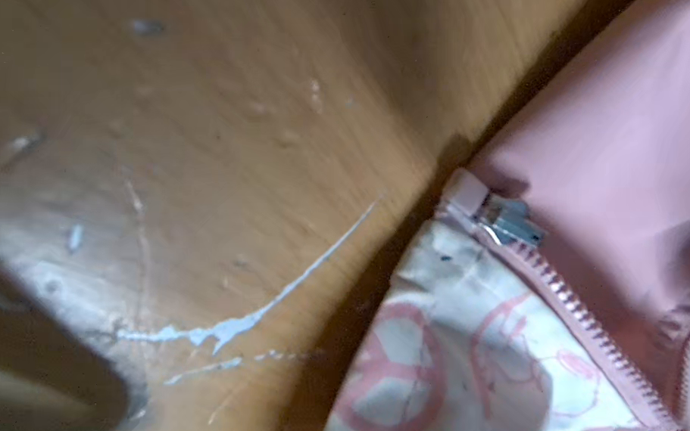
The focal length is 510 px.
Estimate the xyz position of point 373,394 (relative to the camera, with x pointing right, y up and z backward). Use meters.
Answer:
(0.007, -0.037, -0.116)

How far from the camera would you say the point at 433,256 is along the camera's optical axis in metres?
0.119

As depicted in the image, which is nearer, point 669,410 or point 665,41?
point 665,41

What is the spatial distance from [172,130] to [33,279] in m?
0.029

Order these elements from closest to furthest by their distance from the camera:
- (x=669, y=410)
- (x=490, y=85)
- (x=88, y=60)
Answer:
(x=88, y=60) < (x=490, y=85) < (x=669, y=410)

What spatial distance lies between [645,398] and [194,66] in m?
0.145

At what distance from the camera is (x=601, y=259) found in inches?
5.91

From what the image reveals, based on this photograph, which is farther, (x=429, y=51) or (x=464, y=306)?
(x=464, y=306)

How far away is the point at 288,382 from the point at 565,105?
0.092m

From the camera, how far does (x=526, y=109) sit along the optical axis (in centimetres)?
12.3

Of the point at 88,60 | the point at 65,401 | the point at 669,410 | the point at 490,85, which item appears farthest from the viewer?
the point at 669,410

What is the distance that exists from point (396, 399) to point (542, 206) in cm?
6.0

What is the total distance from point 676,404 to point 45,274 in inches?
6.91

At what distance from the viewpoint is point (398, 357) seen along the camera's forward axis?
0.387 ft

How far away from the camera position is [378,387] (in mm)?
116

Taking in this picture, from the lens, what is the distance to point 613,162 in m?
0.133

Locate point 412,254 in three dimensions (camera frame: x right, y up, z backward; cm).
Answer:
(1.6, -0.8, -11.9)

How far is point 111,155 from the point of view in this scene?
72mm

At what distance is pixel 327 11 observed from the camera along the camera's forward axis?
80mm

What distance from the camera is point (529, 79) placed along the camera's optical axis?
12.2 cm

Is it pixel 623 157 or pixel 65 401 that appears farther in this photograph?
pixel 623 157

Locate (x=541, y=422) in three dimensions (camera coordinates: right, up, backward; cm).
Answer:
(5.0, -4.9, -13.4)

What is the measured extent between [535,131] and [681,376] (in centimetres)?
9.5
